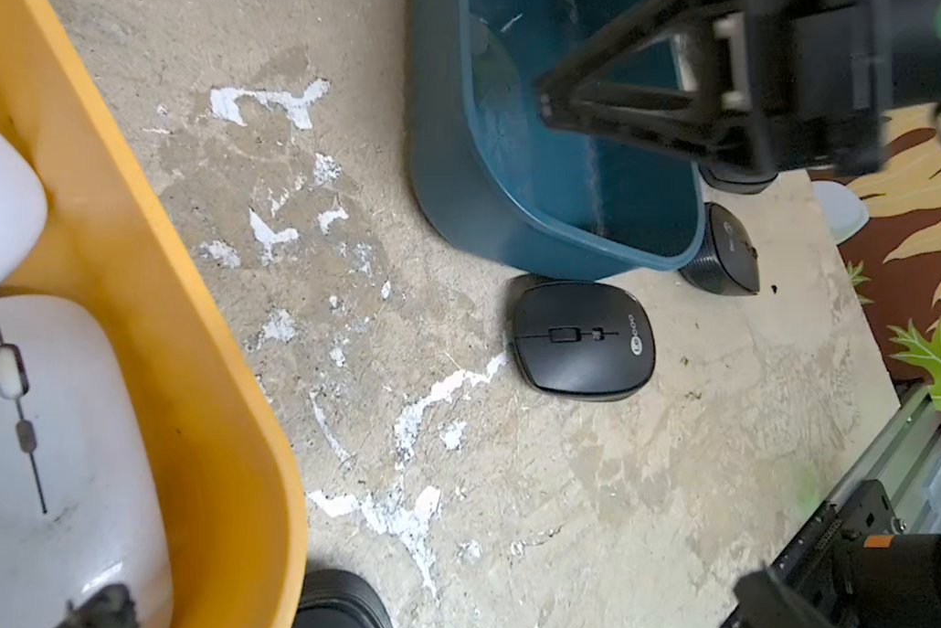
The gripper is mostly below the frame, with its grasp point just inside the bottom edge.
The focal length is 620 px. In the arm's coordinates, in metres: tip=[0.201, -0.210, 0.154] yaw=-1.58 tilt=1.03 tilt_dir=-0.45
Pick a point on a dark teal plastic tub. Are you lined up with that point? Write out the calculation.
Dark teal plastic tub: at (488, 186)
Spot straight below the gripper: (255, 594)
Error right in the picture ≈ 0.080 m
Error up in the picture ≈ 0.140 m
Picture right, in the arm's axes = (cos(yaw), sin(yaw)) = (cos(-1.58), sin(-1.58)) = (-0.009, -1.000)
Picture up, in the arm's axes = (-sin(yaw), cos(yaw)) = (1.000, -0.009)
Move = error right * picture right + error up * picture up = 0.080 * (-0.009, -1.000) + 0.140 * (1.000, -0.009) = (0.139, -0.081) m
Goal = tip + move = (0.201, -0.210) + (0.139, -0.081) = (0.340, -0.291) m
Length of the move = sqrt(0.139^2 + (-0.081)^2) = 0.161 m
Lined up (within 0.02 m)? 0.161 >= 0.02, so no
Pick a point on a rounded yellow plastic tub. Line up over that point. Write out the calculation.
Rounded yellow plastic tub: at (185, 301)
Spot straight below the gripper: (255, 594)
Error right in the picture ≈ -0.030 m
Error up in the picture ≈ 0.068 m
Picture right, in the arm's axes = (cos(yaw), sin(yaw)) = (cos(-1.58), sin(-1.58)) = (-0.009, -1.000)
Picture up, in the arm's axes = (-sin(yaw), cos(yaw)) = (1.000, -0.009)
Move = error right * picture right + error up * picture up = -0.030 * (-0.009, -1.000) + 0.068 * (1.000, -0.009) = (0.068, 0.029) m
Goal = tip + move = (0.201, -0.210) + (0.068, 0.029) = (0.269, -0.181) m
Length of the move = sqrt(0.068^2 + 0.029^2) = 0.074 m
Already lined up (within 0.02 m)? 0.074 >= 0.02, so no
